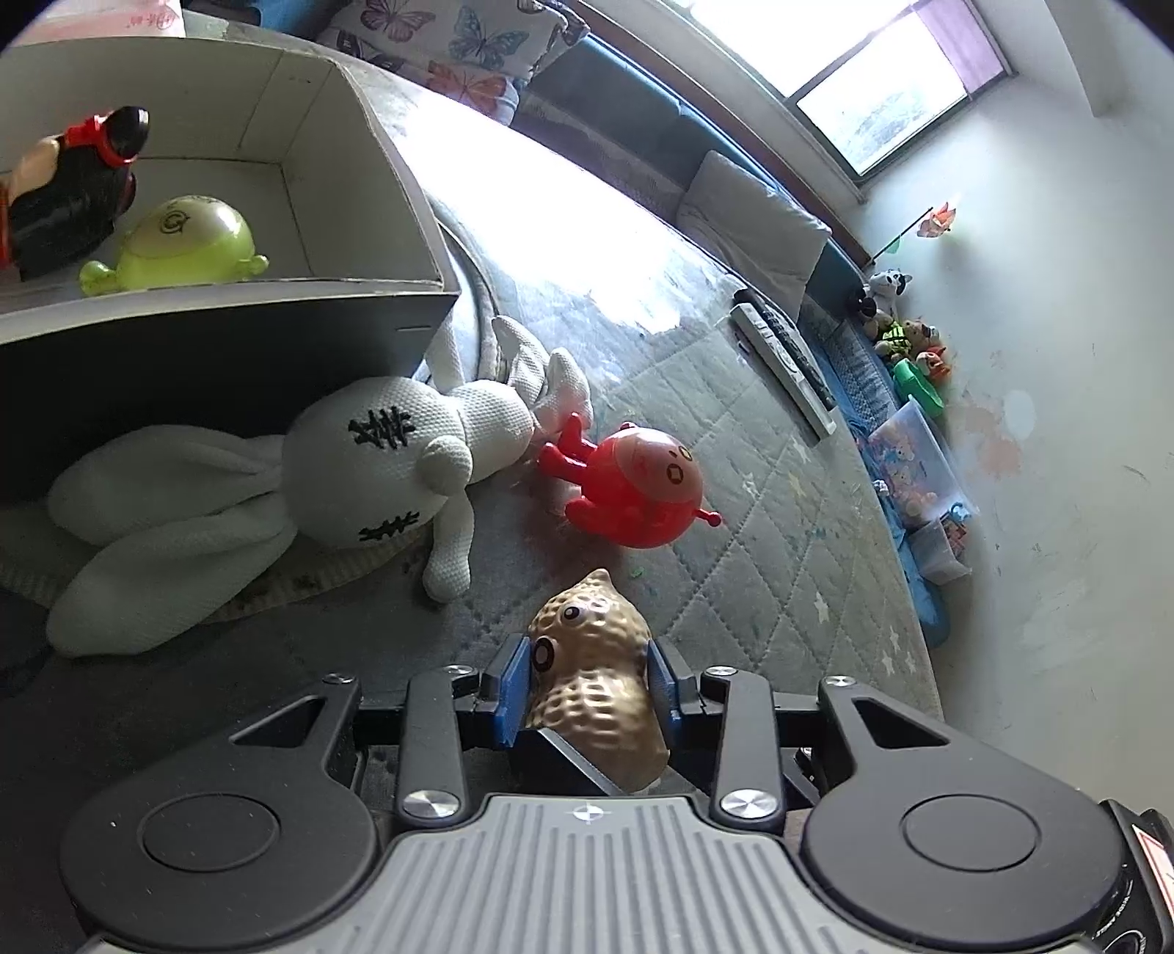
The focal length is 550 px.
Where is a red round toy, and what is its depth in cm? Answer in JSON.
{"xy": [635, 485], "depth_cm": 20.8}
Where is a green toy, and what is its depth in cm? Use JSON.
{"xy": [180, 246], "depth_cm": 11.1}
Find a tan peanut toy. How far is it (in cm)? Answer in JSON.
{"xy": [595, 683], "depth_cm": 14.9}
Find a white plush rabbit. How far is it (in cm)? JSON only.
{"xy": [353, 470], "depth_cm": 13.1}
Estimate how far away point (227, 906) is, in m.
0.035
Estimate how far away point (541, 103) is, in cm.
136.0
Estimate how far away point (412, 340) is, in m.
0.155
